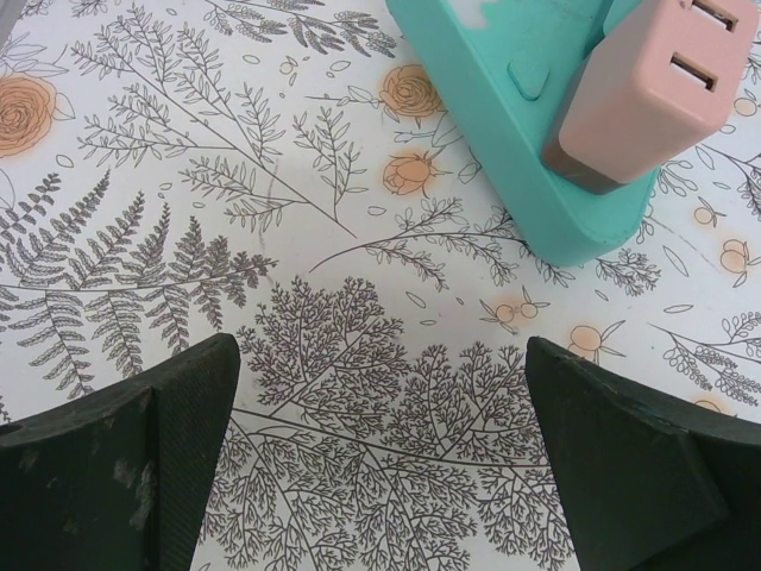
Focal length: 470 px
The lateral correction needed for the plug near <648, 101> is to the right.
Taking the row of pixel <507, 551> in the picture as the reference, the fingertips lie above it.
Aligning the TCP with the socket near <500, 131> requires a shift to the right.
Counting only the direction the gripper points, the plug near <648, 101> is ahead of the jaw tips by 2.2cm.
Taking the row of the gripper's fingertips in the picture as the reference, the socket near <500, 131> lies above it.
